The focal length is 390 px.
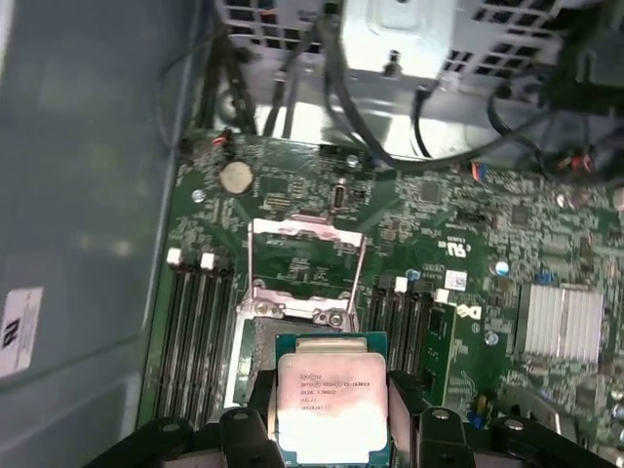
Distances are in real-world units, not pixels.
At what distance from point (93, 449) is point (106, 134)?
0.16m

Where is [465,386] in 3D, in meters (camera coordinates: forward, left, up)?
(0.237, -0.096, -0.092)

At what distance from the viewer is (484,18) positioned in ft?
0.66

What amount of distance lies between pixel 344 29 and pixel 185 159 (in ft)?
0.43

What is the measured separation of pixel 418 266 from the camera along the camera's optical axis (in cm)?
24.3

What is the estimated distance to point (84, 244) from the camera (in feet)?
0.55

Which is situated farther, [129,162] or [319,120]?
[319,120]

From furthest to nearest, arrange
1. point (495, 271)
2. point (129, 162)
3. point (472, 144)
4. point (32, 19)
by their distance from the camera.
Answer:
point (472, 144) > point (495, 271) > point (129, 162) > point (32, 19)

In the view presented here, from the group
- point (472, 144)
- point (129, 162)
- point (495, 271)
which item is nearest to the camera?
point (129, 162)

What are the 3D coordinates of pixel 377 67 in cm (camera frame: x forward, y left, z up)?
(16.8, -3.0, 7.4)

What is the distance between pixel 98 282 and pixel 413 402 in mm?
149

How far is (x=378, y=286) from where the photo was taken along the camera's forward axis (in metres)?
0.23

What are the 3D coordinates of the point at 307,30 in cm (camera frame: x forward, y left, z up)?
(23.4, 0.1, 12.6)

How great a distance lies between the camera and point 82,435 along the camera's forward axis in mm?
189

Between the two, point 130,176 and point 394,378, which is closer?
point 394,378

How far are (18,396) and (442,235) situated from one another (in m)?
0.23

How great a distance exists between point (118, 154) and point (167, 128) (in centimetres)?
5.4

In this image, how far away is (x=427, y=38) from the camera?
0.17 meters

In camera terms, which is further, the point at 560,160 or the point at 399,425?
the point at 560,160

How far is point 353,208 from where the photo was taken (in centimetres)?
24.6

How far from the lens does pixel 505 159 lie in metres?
0.26

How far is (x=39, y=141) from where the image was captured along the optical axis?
131 millimetres

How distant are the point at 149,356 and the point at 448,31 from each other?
0.24 metres
